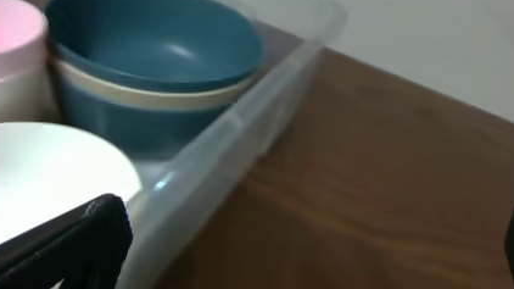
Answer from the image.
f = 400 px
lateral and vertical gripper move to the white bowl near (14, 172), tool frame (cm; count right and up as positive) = -16.9, -6.4
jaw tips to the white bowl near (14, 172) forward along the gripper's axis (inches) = 4.2
